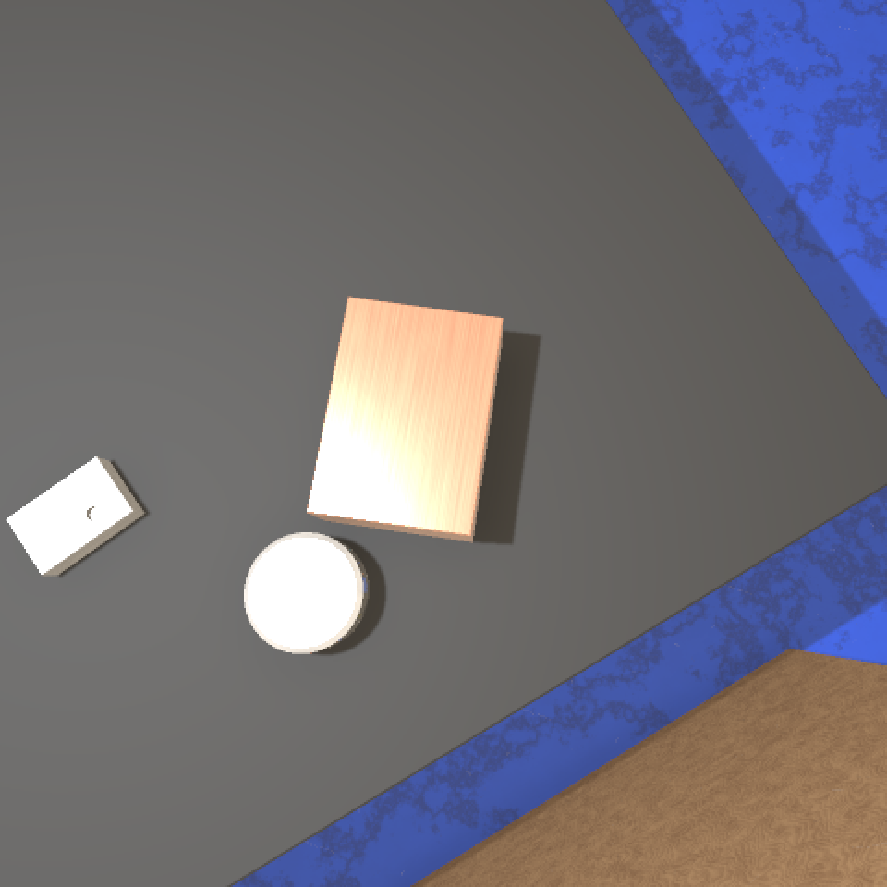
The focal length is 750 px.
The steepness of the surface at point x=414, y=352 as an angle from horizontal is 0°.
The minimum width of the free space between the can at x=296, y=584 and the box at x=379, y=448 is 0.011 meters.
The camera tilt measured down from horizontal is 78°.
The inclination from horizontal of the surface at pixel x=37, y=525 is 0°.
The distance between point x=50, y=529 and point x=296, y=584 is 0.192 meters.
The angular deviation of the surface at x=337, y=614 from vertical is 89°.
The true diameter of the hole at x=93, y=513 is 0.011 meters.
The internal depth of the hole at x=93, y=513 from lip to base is 0.005 meters.
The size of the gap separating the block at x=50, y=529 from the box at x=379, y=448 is 0.140 meters.
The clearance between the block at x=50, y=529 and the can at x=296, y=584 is 0.103 meters.
